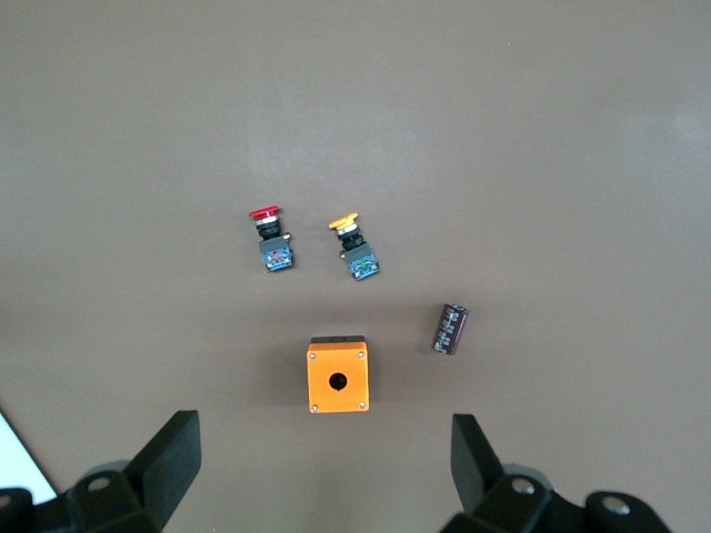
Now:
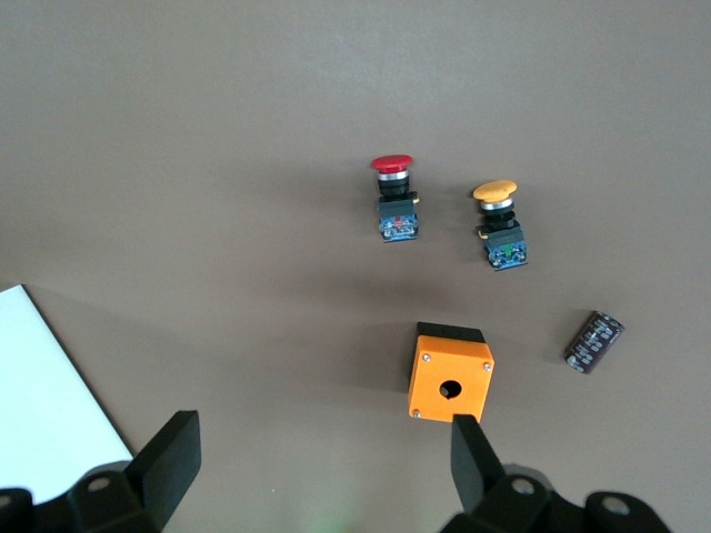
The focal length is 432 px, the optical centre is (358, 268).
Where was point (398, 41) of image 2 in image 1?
[256, 130]
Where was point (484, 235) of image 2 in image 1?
[343, 255]
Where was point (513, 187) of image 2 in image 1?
[355, 214]
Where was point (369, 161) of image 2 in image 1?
[248, 214]
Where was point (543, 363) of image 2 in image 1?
[420, 355]
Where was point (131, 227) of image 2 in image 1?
[67, 295]
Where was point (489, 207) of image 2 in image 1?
[340, 232]
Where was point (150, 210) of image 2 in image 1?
[82, 278]
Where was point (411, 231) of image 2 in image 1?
[287, 260]
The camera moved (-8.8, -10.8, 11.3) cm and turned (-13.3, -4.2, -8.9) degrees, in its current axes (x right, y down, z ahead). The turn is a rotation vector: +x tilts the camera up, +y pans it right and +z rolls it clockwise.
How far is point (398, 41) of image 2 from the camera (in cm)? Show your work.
In image 1: (256, 130)
Lens distortion: small
With the camera's turn undone = (256, 130) rotated by (13.3, 4.2, 8.9) degrees = (312, -2)
Disparity in x = 312 - 398 = -86 px
Pixels from centre = 312 - 358 = -46 px
Depth = (focal length * move right - pixels from centre * move ahead) / disparity = (432 * (-8.8) - (-46) * 11.3) / (-86) = (-3801.6 - (-519.8)) / (-86) = -3281.8 / (-86) = 38.2 cm
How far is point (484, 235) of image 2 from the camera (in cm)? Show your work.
In image 1: (343, 255)
Lens distortion: small
With the camera's turn undone = (343, 255) rotated by (13.3, 4.2, 8.9) degrees = (385, 153)
Disparity in x = 385 - 484 = -99 px
Pixels from centre = 385 - 358 = 27 px
Depth = (focal length * move right - pixels from centre * move ahead) / disparity = (432 * (-8.8) - 27 * 11.3) / (-99) = (-3801.6 - 305.1) / (-99) = -4106.7 / (-99) = 41.5 cm
